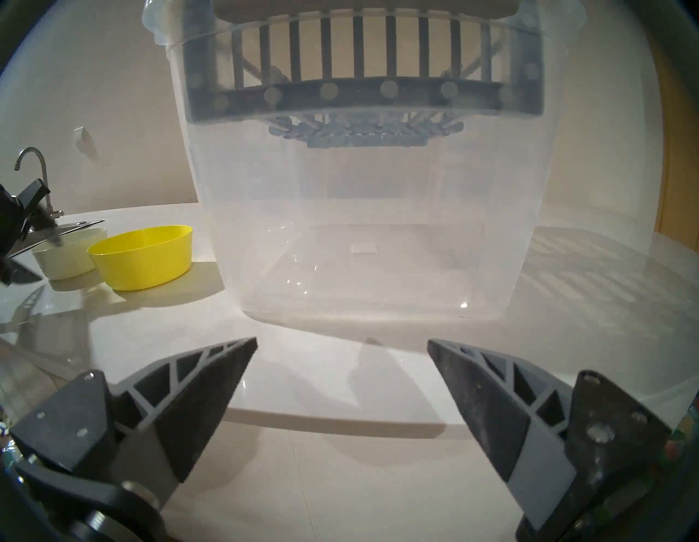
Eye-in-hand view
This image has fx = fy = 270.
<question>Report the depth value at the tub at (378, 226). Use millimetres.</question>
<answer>173 mm</answer>
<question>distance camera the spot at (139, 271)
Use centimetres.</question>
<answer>24.3 cm</answer>
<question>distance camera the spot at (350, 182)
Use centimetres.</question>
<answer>16.1 cm</answer>
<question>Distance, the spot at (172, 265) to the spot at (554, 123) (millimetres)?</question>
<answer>348 mm</answer>
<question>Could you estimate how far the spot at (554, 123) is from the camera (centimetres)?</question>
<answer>13.4 cm</answer>
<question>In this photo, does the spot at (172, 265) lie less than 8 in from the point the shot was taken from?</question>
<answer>no</answer>
